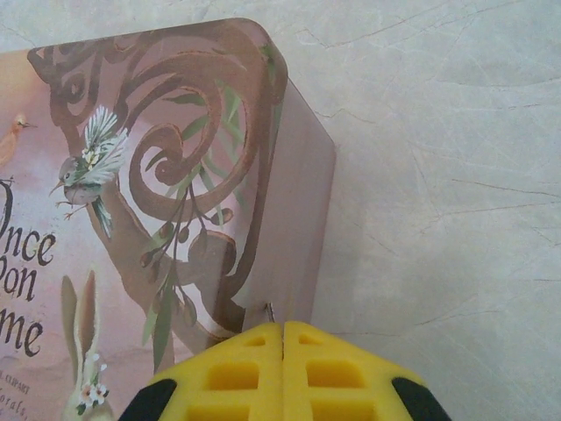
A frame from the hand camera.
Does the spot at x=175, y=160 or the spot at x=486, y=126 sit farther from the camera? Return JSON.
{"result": "spot at x=486, y=126"}

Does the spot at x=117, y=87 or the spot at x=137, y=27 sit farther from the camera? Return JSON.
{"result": "spot at x=137, y=27"}

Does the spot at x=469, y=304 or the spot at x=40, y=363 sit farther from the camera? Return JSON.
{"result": "spot at x=469, y=304"}

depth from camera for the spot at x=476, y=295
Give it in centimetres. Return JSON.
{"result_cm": 13.5}

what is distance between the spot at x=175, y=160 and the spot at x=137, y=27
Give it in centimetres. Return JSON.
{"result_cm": 20.1}

